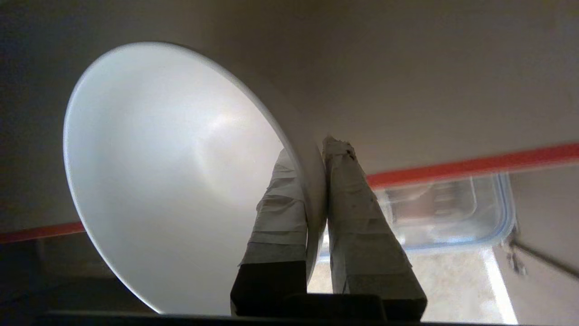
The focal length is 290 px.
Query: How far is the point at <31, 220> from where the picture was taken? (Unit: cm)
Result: The estimated depth of the point at <31, 220> from the camera is 28.8 centimeters.
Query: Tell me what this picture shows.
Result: A gripper with tape-wrapped fingers holds a round white bowl or plate by its rim, with a clear plastic container and a red strip behind it.
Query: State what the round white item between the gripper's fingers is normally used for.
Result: It is normally used for holding or serving food.
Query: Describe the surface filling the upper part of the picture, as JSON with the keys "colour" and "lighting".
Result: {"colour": "greyish brown", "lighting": "dim"}
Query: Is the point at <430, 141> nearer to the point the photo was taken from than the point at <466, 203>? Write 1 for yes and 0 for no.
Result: 1
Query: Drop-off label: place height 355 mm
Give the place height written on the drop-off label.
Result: 355 mm
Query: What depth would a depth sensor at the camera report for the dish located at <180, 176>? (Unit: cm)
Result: The dish located at <180, 176> sits 17.0 centimeters from the camera.
